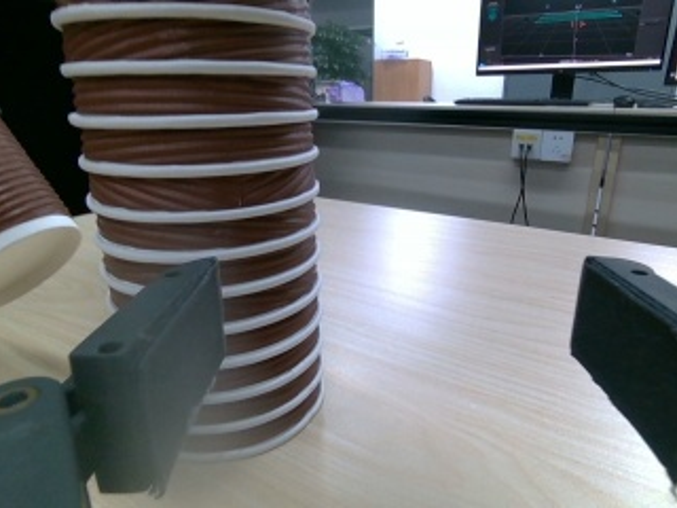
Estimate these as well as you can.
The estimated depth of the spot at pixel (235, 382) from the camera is 17.0 centimetres.
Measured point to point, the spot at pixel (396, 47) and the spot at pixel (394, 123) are 315.2 centimetres apart.
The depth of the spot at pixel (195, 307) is 8.4 centimetres.
